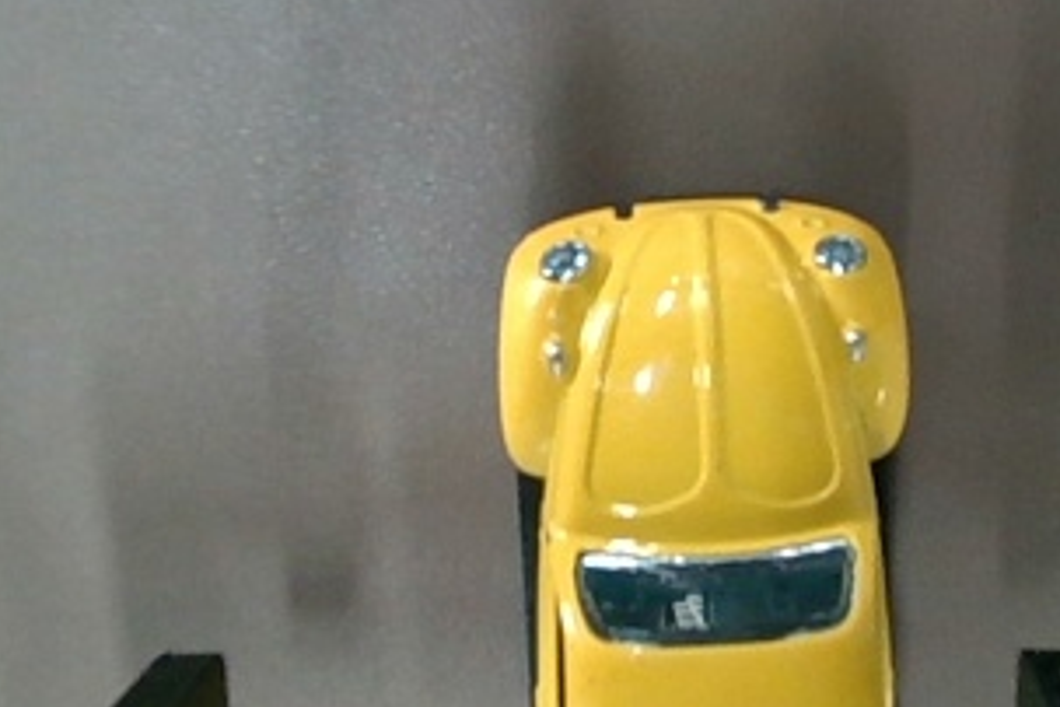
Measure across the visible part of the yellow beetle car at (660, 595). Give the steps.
Actual size: about 3.9 cm
Opposite edges: (533, 595), (886, 595)
Apparent size = 886 - 533 = 353 px
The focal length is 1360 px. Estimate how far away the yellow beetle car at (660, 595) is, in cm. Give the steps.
Distance = focal length * actual size / apparent size = 1360 * 3.9 / 353 = 15.0 cm
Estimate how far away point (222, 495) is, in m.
0.171
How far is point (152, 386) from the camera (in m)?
0.168
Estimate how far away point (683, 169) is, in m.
0.169
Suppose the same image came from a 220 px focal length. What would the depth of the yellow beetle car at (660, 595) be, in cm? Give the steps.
Distance = focal length * actual size / apparent size = 220 * 3.9 / 353 = 2.4 cm
